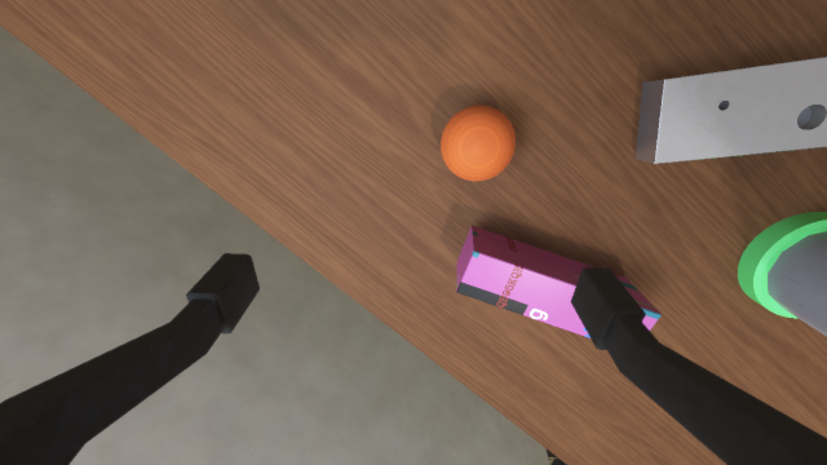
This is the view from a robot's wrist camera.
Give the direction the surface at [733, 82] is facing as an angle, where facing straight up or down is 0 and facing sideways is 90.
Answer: 0 deg
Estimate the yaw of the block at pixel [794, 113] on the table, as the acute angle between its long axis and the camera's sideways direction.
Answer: 8 deg
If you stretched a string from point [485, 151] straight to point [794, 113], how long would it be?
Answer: 8.1 in
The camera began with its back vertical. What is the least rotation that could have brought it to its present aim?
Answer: 68 deg
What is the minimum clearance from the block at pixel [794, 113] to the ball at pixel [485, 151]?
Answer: 3.9 in
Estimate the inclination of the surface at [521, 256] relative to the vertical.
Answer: 0 deg
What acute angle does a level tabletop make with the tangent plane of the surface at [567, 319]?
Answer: 0 deg
